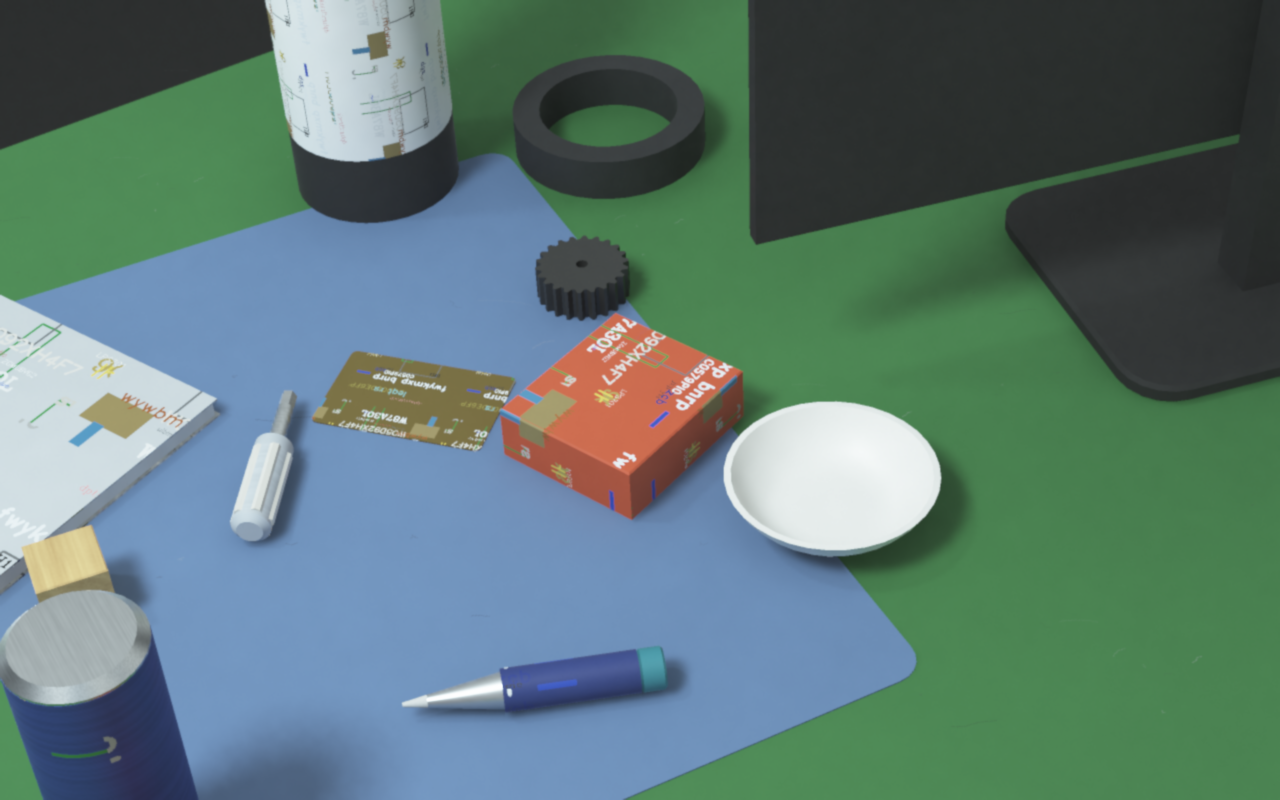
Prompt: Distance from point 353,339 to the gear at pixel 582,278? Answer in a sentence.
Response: Point 353,339 lies at a distance from the gear at pixel 582,278 of about 118 mm.

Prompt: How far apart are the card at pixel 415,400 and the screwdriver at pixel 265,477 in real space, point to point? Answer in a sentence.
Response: The distance separating the card at pixel 415,400 and the screwdriver at pixel 265,477 is roughly 95 mm.

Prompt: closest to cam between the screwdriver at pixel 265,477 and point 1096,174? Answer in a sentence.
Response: In this photo, of the screwdriver at pixel 265,477 and point 1096,174, the one closer to the camera is the screwdriver at pixel 265,477.

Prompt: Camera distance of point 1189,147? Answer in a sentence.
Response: The camera sees point 1189,147 at a depth of 1166 mm.

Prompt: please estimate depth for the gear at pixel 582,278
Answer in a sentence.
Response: Measured from the camera, the gear at pixel 582,278 is 1070 mm away.

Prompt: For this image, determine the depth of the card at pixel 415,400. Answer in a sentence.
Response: The distance from the camera to the card at pixel 415,400 is 1032 mm.

